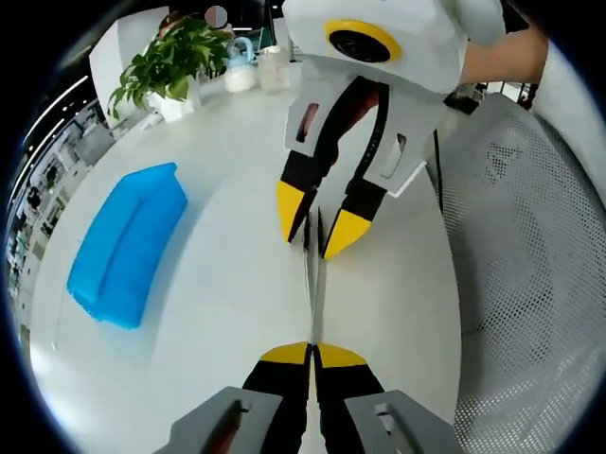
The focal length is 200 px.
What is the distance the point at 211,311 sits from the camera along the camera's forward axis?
137 mm

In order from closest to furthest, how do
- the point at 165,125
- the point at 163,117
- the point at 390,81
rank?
the point at 390,81
the point at 165,125
the point at 163,117

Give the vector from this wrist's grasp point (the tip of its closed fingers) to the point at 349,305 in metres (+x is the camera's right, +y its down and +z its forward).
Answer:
(0.024, -0.012, 0.025)

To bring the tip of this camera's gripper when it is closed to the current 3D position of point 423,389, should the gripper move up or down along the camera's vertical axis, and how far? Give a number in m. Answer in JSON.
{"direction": "down", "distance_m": 0.050}

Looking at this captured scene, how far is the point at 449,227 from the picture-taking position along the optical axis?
0.598ft

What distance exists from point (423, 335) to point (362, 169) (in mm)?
128

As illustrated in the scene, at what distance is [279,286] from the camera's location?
0.149m

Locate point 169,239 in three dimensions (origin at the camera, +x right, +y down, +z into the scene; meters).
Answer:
(-0.151, -0.003, 0.169)

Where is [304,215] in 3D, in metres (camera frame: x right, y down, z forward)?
(-0.007, -0.021, 0.154)

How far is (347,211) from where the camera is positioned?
0.417ft

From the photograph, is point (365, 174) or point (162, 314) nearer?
point (365, 174)

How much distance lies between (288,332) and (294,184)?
0.104 meters

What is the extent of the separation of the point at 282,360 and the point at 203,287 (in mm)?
105

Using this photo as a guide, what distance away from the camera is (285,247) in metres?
0.167

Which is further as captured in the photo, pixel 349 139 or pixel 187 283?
pixel 349 139

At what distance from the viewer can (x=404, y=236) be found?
0.562ft

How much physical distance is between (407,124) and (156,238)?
0.219 m

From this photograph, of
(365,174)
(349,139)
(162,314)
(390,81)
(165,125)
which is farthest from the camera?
(165,125)

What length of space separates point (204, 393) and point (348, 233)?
0.536 feet

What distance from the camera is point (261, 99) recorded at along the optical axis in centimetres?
38.9

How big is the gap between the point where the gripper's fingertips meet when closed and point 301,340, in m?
0.019

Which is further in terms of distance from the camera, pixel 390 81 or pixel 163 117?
pixel 163 117

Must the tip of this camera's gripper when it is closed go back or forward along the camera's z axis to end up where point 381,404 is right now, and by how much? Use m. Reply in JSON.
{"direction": "back", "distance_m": 0.070}

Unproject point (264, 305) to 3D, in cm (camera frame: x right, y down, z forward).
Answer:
(-3.6, 4.7, 14.1)

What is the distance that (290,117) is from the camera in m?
0.110

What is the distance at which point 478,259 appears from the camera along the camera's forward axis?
0.156 metres

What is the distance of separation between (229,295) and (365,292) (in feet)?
0.350
